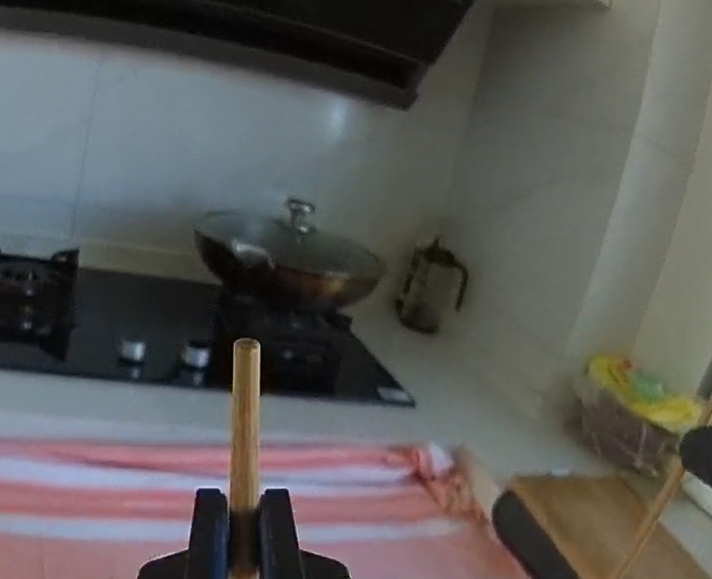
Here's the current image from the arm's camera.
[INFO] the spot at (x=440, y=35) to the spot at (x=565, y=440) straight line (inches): 29.4
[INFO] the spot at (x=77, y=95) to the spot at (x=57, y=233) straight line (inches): 10.8
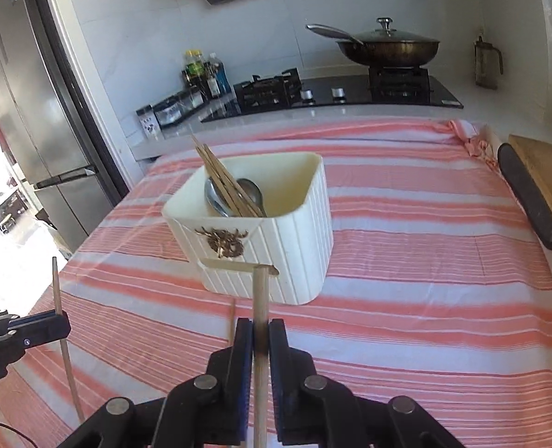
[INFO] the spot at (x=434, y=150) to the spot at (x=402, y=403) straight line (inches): 22.7
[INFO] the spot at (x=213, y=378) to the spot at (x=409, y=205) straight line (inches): 15.7
